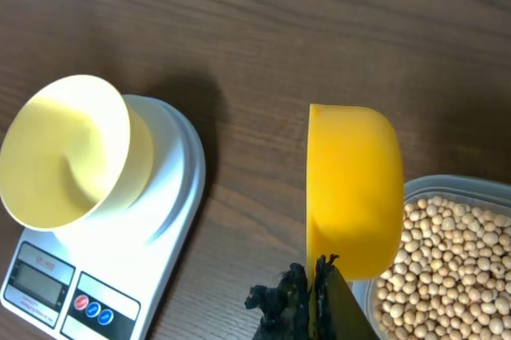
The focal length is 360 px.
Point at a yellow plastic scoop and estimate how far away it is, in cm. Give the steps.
Position in the image: (355, 168)
Opposite edges: (306, 191), (402, 194)
Apparent span = √((402 - 306)² + (194 - 191)²) = 96 px
Real span ≈ 3.1 cm
Depth = focal length · real span / apparent span = 360 · 3.1 / 96 = 11.6 cm
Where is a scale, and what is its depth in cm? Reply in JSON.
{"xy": [86, 277], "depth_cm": 30.4}
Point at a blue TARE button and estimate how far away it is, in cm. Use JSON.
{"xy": [94, 308], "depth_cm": 29.7}
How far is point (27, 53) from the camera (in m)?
0.419
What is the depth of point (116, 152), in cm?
30.5
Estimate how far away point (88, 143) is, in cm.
31.2
